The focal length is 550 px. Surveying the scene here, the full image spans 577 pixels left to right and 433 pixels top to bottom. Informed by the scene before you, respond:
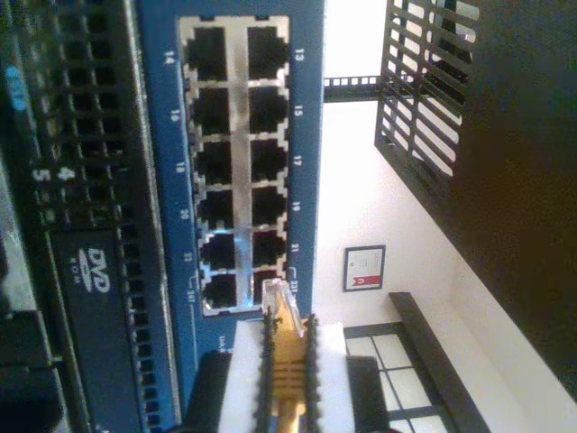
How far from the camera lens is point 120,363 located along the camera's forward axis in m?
0.157

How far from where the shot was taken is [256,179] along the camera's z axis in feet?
0.492

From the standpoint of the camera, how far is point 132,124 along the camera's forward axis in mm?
125

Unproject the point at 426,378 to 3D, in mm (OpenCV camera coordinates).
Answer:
(944, 1175, 3959)

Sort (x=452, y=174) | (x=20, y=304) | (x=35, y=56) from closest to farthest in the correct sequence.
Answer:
1. (x=35, y=56)
2. (x=20, y=304)
3. (x=452, y=174)

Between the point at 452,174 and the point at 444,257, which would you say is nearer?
the point at 452,174

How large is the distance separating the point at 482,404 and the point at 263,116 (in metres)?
3.996

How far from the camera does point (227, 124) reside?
141 mm

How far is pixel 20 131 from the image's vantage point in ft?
0.387

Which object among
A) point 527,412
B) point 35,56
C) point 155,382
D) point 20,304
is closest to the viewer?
point 35,56

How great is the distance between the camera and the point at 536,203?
1.033 ft

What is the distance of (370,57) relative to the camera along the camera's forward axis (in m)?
2.725

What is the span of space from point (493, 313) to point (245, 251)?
413.4 centimetres

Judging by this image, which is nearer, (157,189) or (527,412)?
(157,189)

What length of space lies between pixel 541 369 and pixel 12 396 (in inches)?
147.20

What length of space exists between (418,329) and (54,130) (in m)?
4.480

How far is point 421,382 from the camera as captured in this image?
394.0 cm

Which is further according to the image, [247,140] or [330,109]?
[330,109]

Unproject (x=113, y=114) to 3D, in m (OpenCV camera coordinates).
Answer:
(-0.041, -0.022, 0.123)

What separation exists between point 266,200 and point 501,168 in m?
0.240

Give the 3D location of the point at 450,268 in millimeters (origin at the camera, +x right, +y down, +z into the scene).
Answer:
(1275, 443, 4528)

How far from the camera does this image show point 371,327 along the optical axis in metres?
4.514

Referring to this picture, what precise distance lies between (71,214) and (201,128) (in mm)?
38
